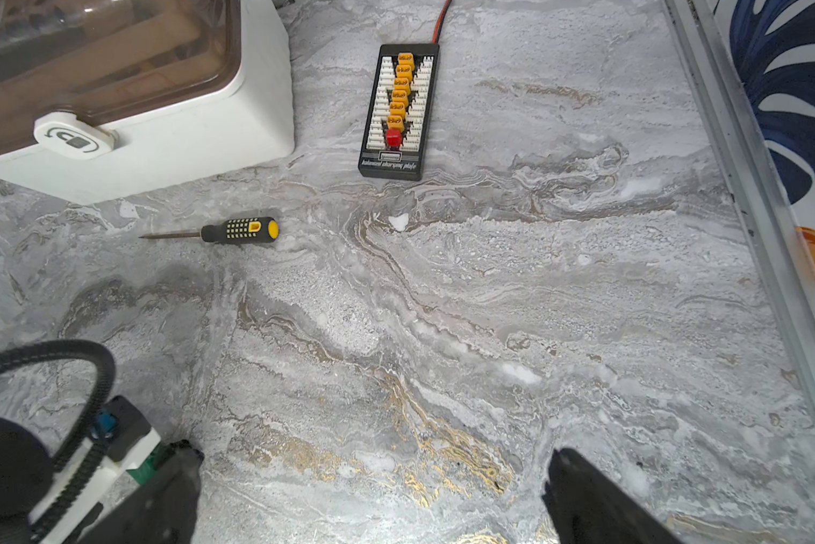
[request] What is the lateral distance, with direction, from the gripper tips to the black-and-yellow screwdriver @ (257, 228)?
[reply] 134 millimeters to the left, approximately.
[request] how far do the fingers have to go forward to get to the black-and-yellow screwdriver
[reply] Still 298 millimeters.
